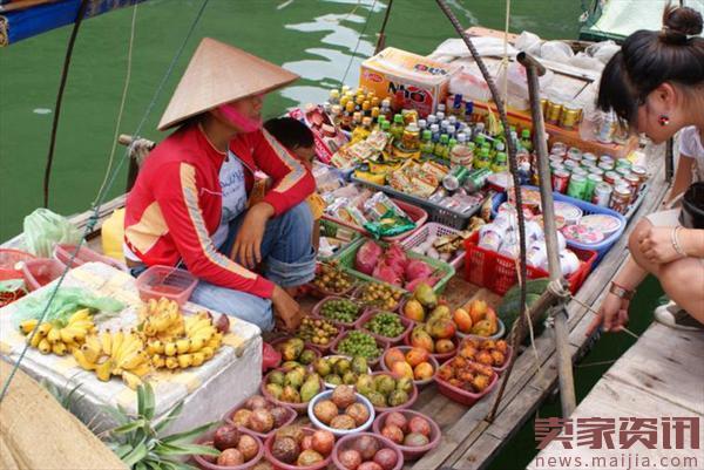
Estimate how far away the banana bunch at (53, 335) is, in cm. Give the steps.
Edges: (20, 330), (94, 314)
Actual size ≈ 27.0 cm
Size in pixels = sqrt((94 - 20)^2 + (330 - 314)^2) = 76 px
Focal length ≈ 750 px
Distance from the camera = focal length * actual size / size in pixels = 750 * 27.0 / 76 = 266.4 cm
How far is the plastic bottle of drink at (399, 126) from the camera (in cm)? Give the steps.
Edges: (401, 114), (394, 138)
Actual size ≈ 16.8 cm
Size in pixels = sqrt((401 - 394)^2 + (138 - 114)^2) = 25 px
Distance from the camera = focal length * actual size / size in pixels = 750 * 16.8 / 25 = 504.0 cm
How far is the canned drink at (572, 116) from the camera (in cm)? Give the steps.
Edges: (573, 108), (568, 129)
Actual size ≈ 14.1 cm
Size in pixels = sqrt((573 - 568)^2 + (129 - 108)^2) = 22 px
Distance from the camera = focal length * actual size / size in pixels = 750 * 14.1 / 22 = 480.7 cm
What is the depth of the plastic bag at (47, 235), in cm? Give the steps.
Edges: (21, 233), (80, 234)
Actual size ≈ 28.1 cm
Size in pixels = sqrt((80 - 21)^2 + (234 - 233)^2) = 59 px
Distance from the camera = focal length * actual size / size in pixels = 750 * 28.1 / 59 = 357.2 cm
